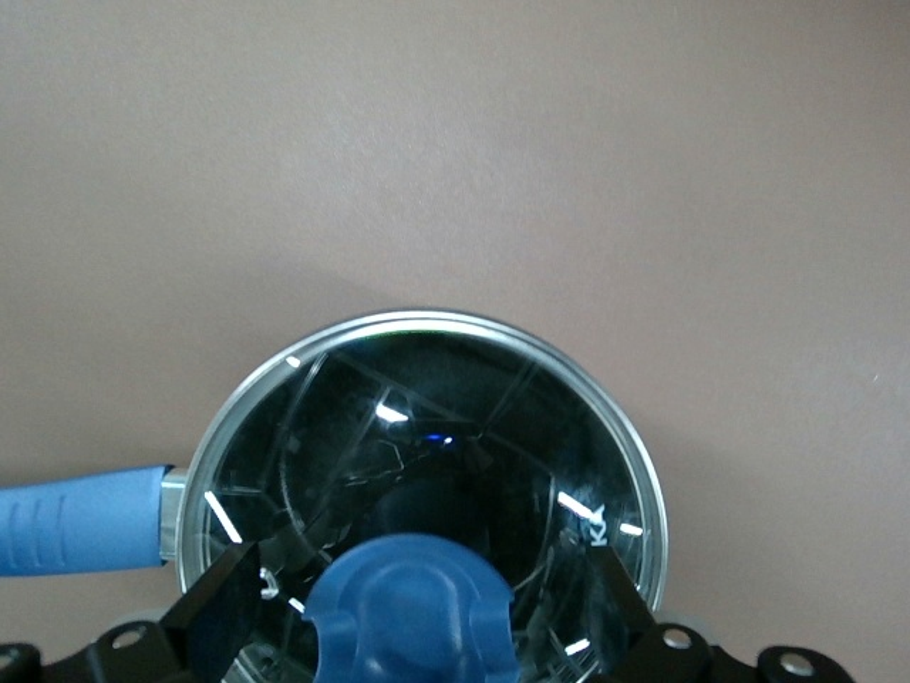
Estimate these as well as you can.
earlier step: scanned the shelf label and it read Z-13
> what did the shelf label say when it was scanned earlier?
Z-13
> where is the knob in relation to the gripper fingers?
the knob is between the two black gripper fingers.
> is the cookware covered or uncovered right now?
it's covered with a glass lid.
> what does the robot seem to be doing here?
gripping the lid's knob
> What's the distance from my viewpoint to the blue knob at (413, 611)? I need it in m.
0.14
